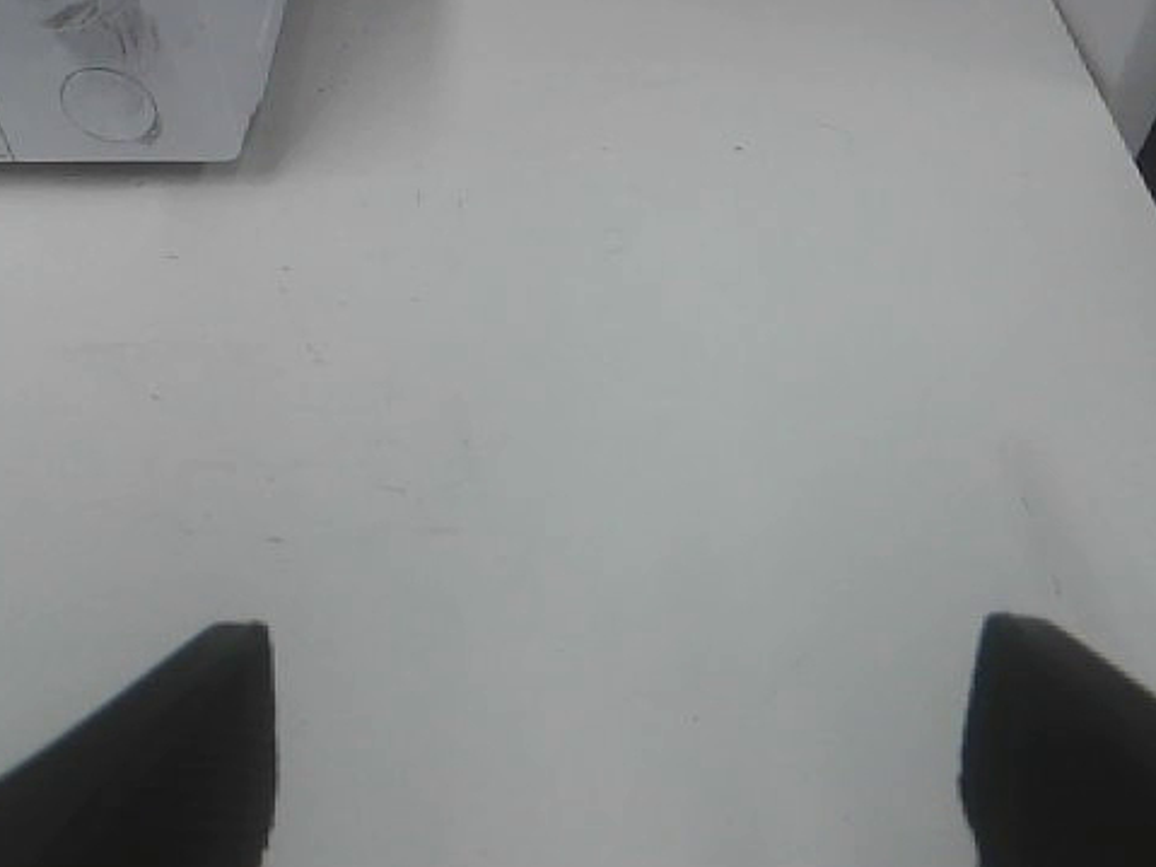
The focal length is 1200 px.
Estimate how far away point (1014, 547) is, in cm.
42.0
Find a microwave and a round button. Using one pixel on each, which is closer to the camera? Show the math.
Microwave: at (56, 10), depth ≈ 43.3 cm
Round button: at (109, 107), depth ≈ 48.6 cm
Comparison: 43.3 < 48.6
Answer: microwave
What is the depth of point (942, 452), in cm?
44.5
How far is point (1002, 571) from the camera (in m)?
0.413
